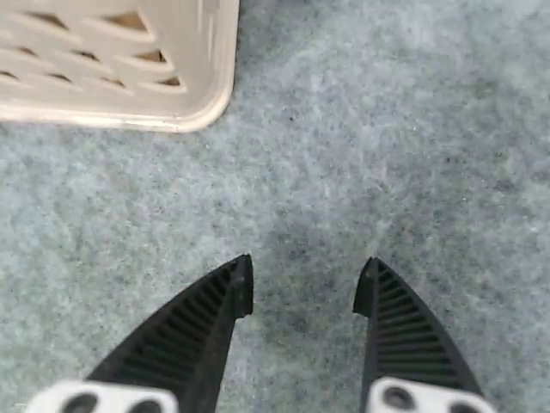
**How far is the spot at (388, 164) from where the picture was taken? Report lengths in cm. Digits only.**
14.2

**what is distance of the spot at (429, 243) to the camera
Report lengths in cm. Digits only.**
13.8

**So how far away from us is the spot at (331, 166) in this picture? Report lengths in cm. Digits only.**
14.3

**Would the spot at (293, 351) be more than 8.9 cm from the camera in this shot?**
Yes

**how far between the spot at (88, 219) and the spot at (331, 166)
Report lengths in cm. Digits only.**
9.3

**Tell me the distance from the camera to the spot at (344, 325). Report lengths in cm. Digits only.**
13.8

**Distance, the spot at (344, 325) to the spot at (429, 243)? Report lengths in cm. Digits only.**
4.2

